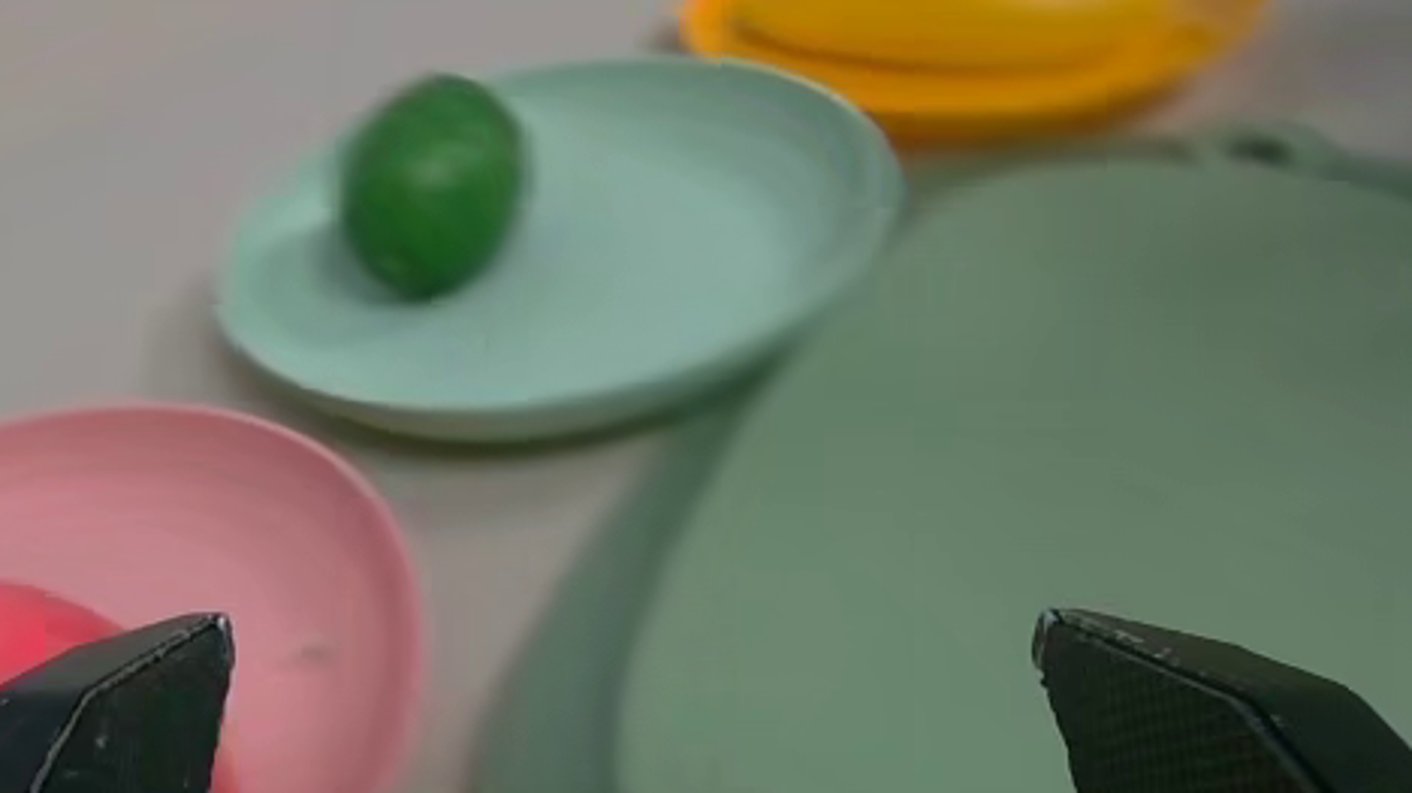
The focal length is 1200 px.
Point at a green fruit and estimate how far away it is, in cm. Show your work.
Location: (438, 167)
Opposite edges: (432, 79), (432, 296)
Span in the image = 296 - 79 = 217 px
Real span ≈ 6.3 cm
Distance = focal length * real span / span in the image = 1200 * 6.3 / 217 = 34.8 cm
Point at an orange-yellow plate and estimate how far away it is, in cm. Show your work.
Location: (927, 107)
Opposite edges: (683, 18), (1259, 18)
Span in the image = 1259 - 683 = 576 px
Real span ≈ 18.5 cm
Distance = focal length * real span / span in the image = 1200 * 18.5 / 576 = 38.5 cm
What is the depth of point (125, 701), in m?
0.080
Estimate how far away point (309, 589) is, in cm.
26.4
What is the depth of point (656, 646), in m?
0.243
